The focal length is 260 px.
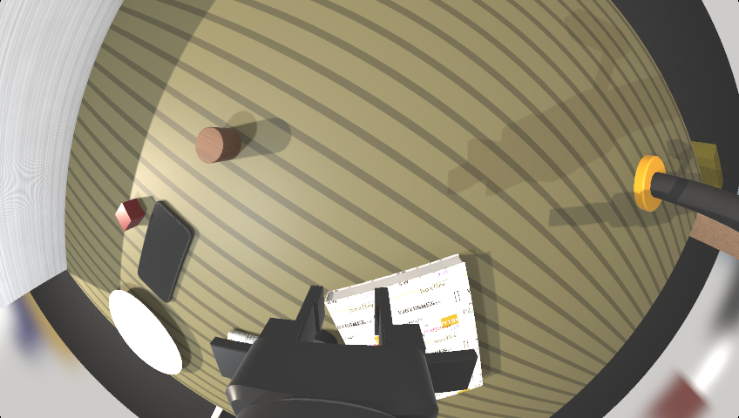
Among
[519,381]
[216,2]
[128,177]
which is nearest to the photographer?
[216,2]

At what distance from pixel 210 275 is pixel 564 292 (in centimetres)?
49.4

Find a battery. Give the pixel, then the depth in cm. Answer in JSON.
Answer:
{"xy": [241, 337], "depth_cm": 30.4}

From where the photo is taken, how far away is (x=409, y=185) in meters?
0.265

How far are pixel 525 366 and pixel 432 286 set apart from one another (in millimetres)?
275

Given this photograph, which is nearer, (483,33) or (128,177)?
(483,33)

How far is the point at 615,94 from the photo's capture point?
8.93 inches

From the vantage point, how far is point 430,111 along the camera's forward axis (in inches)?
9.70

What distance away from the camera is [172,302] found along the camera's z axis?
313 mm

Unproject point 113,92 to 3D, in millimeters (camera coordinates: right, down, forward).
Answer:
(-385, -175, 234)

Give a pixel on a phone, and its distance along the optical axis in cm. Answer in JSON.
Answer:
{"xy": [164, 251], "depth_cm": 28.2}

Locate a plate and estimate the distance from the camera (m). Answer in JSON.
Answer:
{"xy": [144, 333], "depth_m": 0.333}

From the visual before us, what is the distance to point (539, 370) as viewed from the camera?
0.339 metres

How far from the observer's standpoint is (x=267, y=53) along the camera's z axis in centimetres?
23.2

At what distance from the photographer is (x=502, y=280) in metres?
0.291

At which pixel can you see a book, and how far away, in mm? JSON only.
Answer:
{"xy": [415, 302], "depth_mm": 272}

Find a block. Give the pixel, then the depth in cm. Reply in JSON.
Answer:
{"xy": [130, 214], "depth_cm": 25.2}

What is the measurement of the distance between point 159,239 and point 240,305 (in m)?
0.147

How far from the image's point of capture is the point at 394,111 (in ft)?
0.812

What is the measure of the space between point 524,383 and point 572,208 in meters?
0.328

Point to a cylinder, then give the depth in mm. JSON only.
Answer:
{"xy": [218, 144], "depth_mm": 219}

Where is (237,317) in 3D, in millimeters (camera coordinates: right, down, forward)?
(-182, 150, 312)
